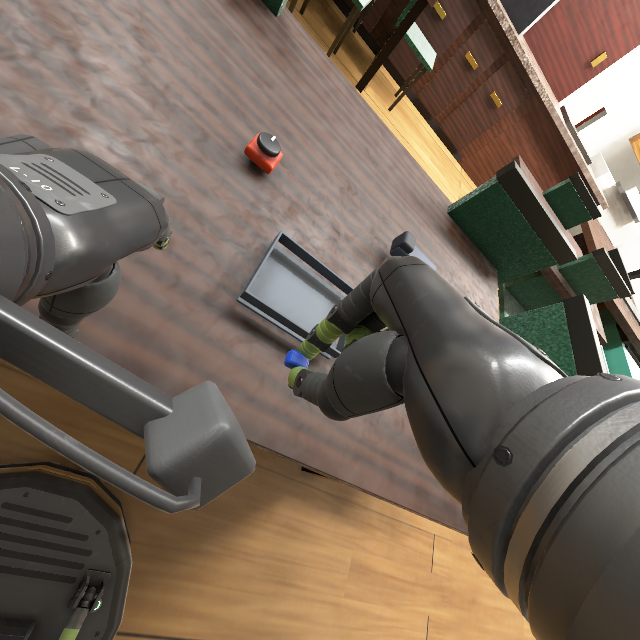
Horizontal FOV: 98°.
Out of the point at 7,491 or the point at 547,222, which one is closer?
the point at 7,491

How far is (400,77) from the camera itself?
2.938m

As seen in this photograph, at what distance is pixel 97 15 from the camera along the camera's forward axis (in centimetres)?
39.8

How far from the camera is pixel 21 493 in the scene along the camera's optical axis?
0.548 metres

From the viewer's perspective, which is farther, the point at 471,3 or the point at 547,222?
the point at 471,3

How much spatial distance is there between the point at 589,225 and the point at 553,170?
0.810 m

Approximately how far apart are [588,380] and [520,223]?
41.52 inches

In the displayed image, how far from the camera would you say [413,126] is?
2.918 meters

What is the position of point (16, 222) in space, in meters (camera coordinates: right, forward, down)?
(-0.088, 0.079, -0.028)

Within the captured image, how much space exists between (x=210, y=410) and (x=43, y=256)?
0.083 meters

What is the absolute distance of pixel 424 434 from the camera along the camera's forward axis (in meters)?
0.079

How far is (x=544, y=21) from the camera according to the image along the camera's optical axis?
10.026ft

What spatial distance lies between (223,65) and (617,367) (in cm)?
379.7

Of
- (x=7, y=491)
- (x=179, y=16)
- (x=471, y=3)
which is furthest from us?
(x=471, y=3)

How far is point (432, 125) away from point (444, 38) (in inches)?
28.72

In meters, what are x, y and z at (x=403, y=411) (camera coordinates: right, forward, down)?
(0.162, 0.533, 0.178)

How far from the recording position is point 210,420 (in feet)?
0.240

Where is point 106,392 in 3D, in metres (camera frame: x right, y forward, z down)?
(-0.058, 0.074, 0.020)

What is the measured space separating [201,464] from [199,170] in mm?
468

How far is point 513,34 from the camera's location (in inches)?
95.13

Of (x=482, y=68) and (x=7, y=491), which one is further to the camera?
(x=482, y=68)

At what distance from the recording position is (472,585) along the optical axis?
1532 millimetres

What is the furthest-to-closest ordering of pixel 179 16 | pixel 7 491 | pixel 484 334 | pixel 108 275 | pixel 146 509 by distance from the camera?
pixel 146 509 > pixel 7 491 > pixel 179 16 > pixel 108 275 > pixel 484 334
